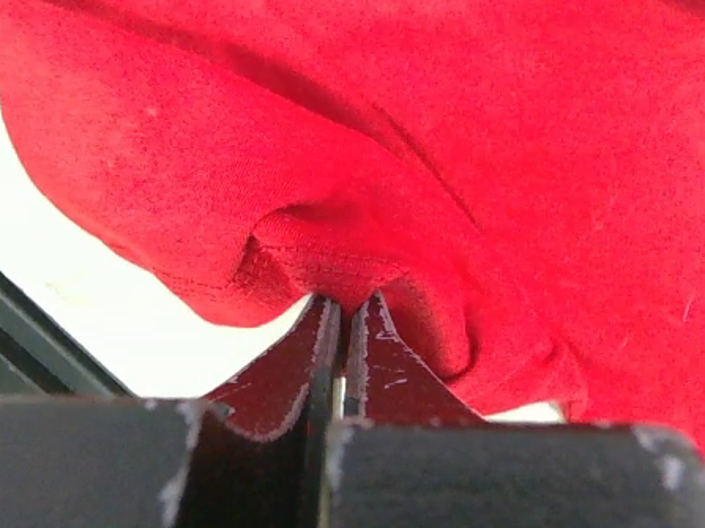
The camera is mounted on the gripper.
Say how far the surface at (245, 205) is from the surface at (645, 308). No need to be exact.

Close to 0.15 meters.

Which is farther away in this picture, the surface at (619, 256) or the surface at (440, 316)?

the surface at (619, 256)

i need the depth for the surface at (30, 416)
No need to be exact.

I'd estimate 0.03 meters.

